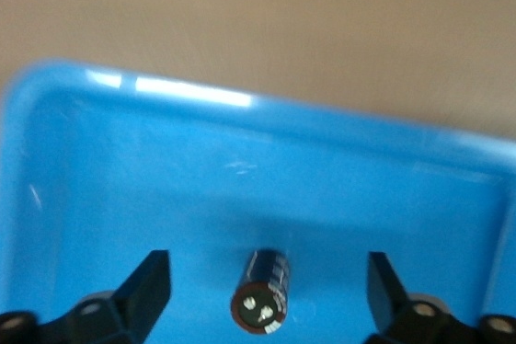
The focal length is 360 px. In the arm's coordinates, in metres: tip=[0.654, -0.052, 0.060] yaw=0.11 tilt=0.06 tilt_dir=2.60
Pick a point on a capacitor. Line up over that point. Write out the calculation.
Capacitor: pixel (260, 298)
Spot straight below the gripper: (279, 231)
Error right in the picture ≈ -0.006 m
Error up in the picture ≈ -0.020 m
Picture right, in the arm's axes = (cos(yaw), sin(yaw)) = (cos(0.11), sin(0.11)) = (0.994, 0.110)
Picture up, in the arm's axes = (-sin(yaw), cos(yaw)) = (-0.110, 0.994)
Move = error right × picture right + error up × picture up = -0.006 × (0.994, 0.110) + (-0.020) × (-0.110, 0.994) = (-0.004, -0.021) m
New position = tip + move = (0.654, -0.052) + (-0.004, -0.021) = (0.650, -0.073) m
Length of the move = √((-0.004)² + (-0.021)²) = 0.021 m
Lined up already (within 0.02 m)? 0.021 ≥ 0.02, so no
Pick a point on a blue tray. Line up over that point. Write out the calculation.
Blue tray: pixel (123, 165)
Spot straight below the gripper: (279, 231)
Error right in the picture ≈ -0.099 m
Error up in the picture ≈ 0.044 m
Picture right, in the arm's axes = (cos(yaw), sin(yaw)) = (cos(0.11), sin(0.11)) = (0.994, 0.110)
Picture up, in the arm's axes = (-sin(yaw), cos(yaw)) = (-0.110, 0.994)
Move = error right × picture right + error up × picture up = -0.099 × (0.994, 0.110) + 0.044 × (-0.110, 0.994) = (-0.103, 0.033) m
New position = tip + move = (0.654, -0.052) + (-0.103, 0.033) = (0.551, -0.019) m
Length of the move = √((-0.103)² + 0.033²) = 0.108 m
Lined up already (within 0.02 m)? 0.108 ≥ 0.02, so no
